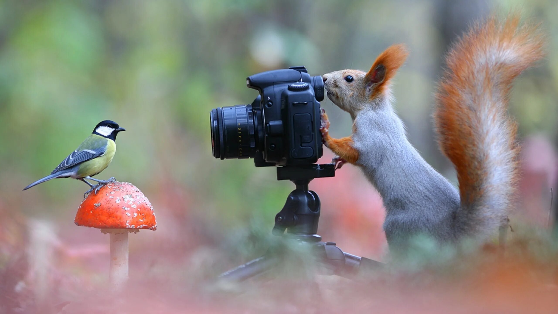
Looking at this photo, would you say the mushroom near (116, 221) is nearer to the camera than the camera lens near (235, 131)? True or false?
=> true
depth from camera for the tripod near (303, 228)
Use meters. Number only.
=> 0.913
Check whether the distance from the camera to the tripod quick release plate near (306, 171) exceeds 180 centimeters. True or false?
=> false
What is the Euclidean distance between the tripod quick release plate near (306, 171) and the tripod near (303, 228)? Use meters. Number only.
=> 0.074
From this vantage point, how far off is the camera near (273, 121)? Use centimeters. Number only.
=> 90.9
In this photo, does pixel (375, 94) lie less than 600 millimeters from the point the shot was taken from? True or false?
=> false
